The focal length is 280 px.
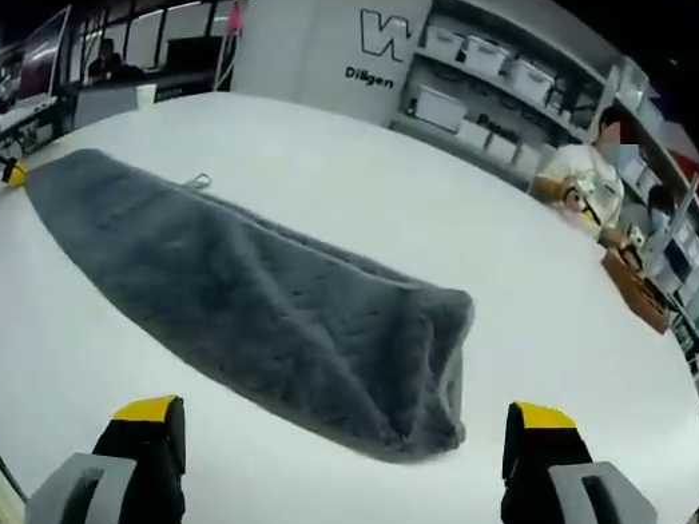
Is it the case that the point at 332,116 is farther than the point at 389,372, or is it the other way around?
the point at 332,116

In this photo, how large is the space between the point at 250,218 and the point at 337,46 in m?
2.66

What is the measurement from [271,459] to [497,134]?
9.381 ft

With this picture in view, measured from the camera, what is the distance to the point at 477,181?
2.521 ft

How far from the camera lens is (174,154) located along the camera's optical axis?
404 millimetres

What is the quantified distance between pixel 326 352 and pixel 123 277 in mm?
186

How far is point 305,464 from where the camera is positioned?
0.14 m

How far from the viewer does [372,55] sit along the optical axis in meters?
2.10

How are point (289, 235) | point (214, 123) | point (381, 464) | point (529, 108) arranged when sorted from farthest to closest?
point (529, 108), point (214, 123), point (289, 235), point (381, 464)

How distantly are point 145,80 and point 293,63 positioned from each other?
4.525 feet

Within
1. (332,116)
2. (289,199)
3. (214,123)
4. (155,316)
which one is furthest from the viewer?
(332,116)

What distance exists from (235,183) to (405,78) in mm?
2466

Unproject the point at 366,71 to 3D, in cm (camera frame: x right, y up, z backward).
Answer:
(18.3, 177.4, -219.8)

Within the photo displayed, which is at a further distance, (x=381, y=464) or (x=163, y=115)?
(x=163, y=115)

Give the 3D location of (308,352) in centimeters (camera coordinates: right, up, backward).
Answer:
(-2.8, -6.2, -18.6)

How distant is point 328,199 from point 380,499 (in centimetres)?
35.9

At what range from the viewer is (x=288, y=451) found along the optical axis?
0.14 meters

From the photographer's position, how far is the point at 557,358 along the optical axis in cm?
27.0

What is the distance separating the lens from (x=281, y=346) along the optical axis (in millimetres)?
185

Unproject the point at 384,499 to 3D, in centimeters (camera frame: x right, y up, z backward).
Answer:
(2.4, -14.6, -12.9)

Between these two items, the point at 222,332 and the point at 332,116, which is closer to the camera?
the point at 222,332

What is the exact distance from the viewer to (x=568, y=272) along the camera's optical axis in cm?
49.5

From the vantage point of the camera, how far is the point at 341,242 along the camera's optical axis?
322mm
